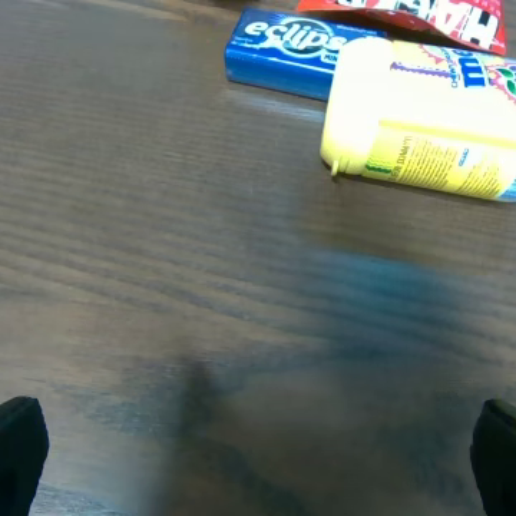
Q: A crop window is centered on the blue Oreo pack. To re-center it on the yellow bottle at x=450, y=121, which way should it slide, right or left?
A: Right.
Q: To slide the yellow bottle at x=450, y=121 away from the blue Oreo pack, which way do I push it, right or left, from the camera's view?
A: Right.
